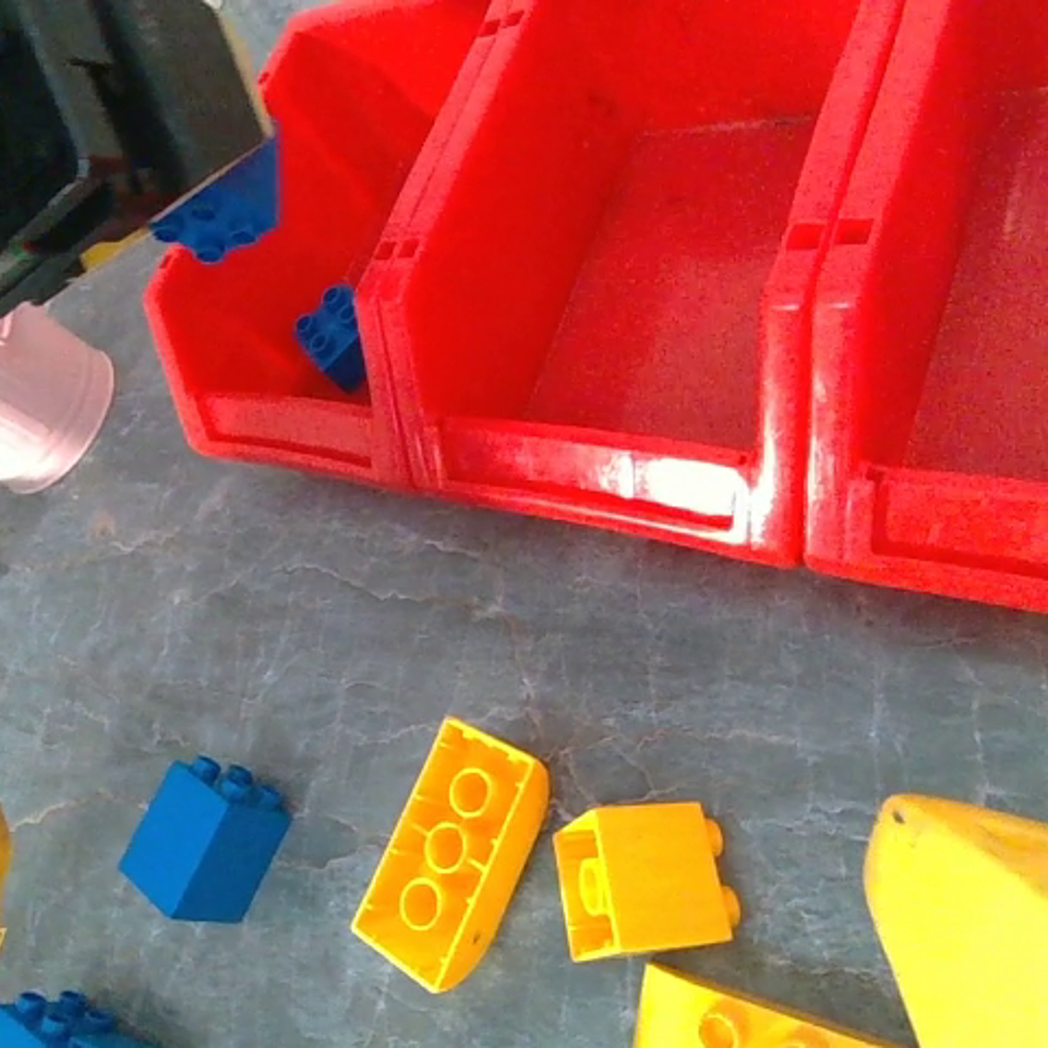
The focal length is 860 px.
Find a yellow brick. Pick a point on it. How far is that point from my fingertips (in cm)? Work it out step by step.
Where the fingertips would meet: at (440, 837), depth ≈ 9.3 cm
Yellow brick: at (431, 915), depth ≈ 23.0 cm
Ahead = object depth − fingertip depth = 23.0 − 9.3 = 13.7 cm
Right of the fingertips ≈ -0.2 cm
Down from the fingertips ≈ 7.3 cm
Straight-line distance = √(ahead² + right² + down²) = √(13.7² + (-0.2)² + 7.3²) = 15.5 cm
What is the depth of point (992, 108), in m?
0.248
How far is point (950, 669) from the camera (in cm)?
20.5
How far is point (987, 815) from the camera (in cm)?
8.5
